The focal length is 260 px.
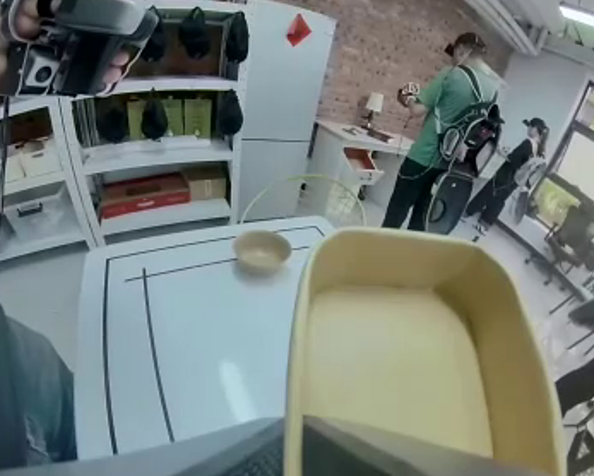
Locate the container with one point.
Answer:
[415,370]

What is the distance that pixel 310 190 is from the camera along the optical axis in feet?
8.279

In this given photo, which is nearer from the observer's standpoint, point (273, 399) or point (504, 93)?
point (273, 399)

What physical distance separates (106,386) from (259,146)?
167.4 cm

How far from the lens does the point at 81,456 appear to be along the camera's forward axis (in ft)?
0.613

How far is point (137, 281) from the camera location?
0.439 meters

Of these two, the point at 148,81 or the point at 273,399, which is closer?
the point at 273,399

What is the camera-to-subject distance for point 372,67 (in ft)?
7.734

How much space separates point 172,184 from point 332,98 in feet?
5.406

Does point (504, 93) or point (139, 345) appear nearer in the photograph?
point (139, 345)

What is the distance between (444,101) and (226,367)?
1586 millimetres

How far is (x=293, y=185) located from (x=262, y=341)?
1754mm

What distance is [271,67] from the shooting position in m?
1.469

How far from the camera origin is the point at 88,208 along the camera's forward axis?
1.375m

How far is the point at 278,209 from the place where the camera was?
6.945 ft

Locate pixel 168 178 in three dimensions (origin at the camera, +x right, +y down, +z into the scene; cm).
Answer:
(-98.9, -48.3, 192.5)

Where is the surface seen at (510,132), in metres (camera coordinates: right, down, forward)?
(2.949, -1.612, 3.000)

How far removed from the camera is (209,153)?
157.9cm
